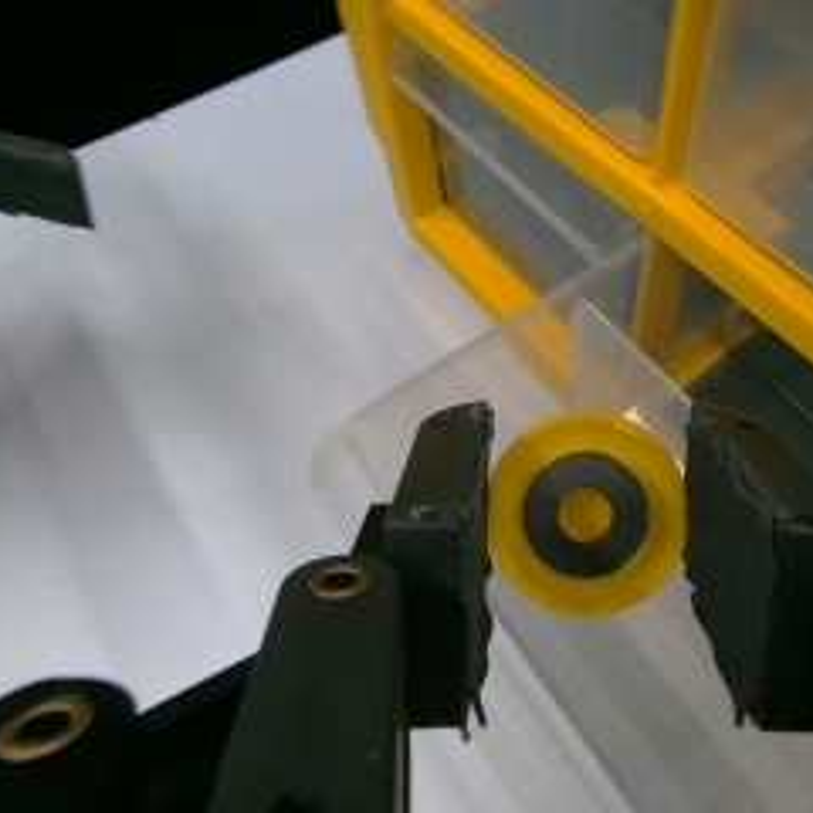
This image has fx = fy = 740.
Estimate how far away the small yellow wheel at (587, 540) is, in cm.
8.9
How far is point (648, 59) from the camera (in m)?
0.159
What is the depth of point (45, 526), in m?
0.272
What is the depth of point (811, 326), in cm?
15.7
